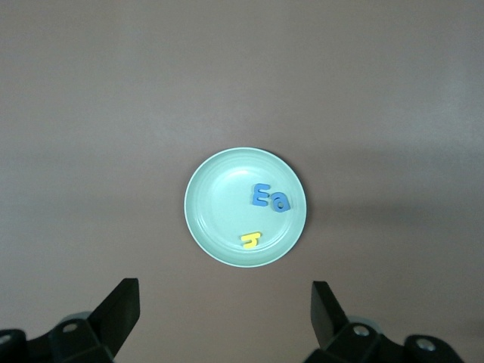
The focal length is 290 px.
The real width of the green plate at (228, 208) is roughly 19.9 cm.
Seen from the camera, the green plate at (228, 208) lies at a depth of 50.2 cm.
